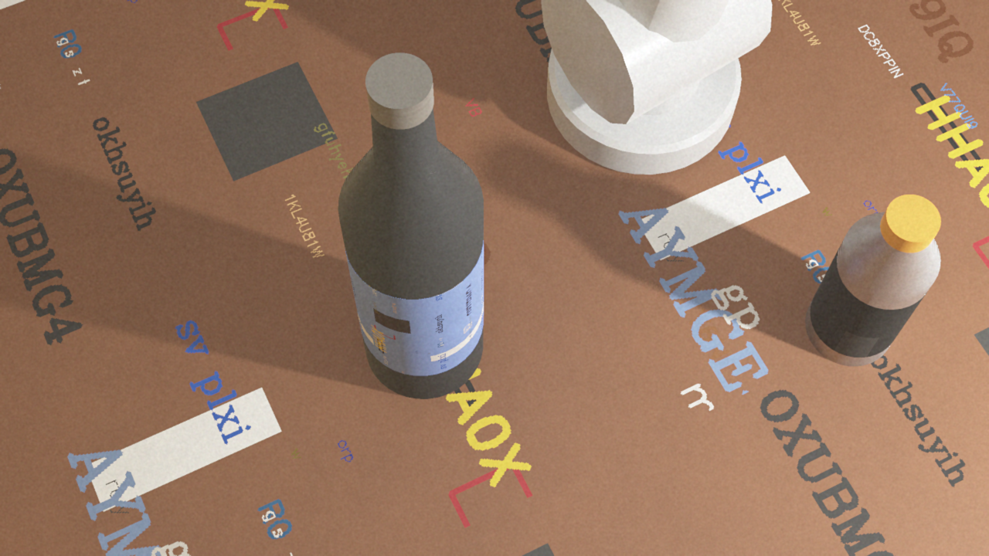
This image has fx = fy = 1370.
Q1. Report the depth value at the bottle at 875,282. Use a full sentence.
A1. From the viewpoint of this photo, the bottle at 875,282 is 0.784 metres away.

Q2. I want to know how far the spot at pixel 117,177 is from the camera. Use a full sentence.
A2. From the viewpoint of this photo, the spot at pixel 117,177 is 0.936 metres away.

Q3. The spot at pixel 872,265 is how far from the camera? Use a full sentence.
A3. The spot at pixel 872,265 lies at roughly 0.781 metres from the camera.

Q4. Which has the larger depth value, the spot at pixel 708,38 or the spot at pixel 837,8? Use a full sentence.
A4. In this photo, of the spot at pixel 708,38 and the spot at pixel 837,8, the more distant one is the spot at pixel 837,8.

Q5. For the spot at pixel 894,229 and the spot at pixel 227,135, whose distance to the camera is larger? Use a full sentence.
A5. Of the two, the spot at pixel 894,229 and the spot at pixel 227,135, the farther is the spot at pixel 227,135.

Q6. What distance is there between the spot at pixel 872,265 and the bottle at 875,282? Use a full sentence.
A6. A string stretched from the spot at pixel 872,265 to the bottle at 875,282 would measure 0.011 metres.

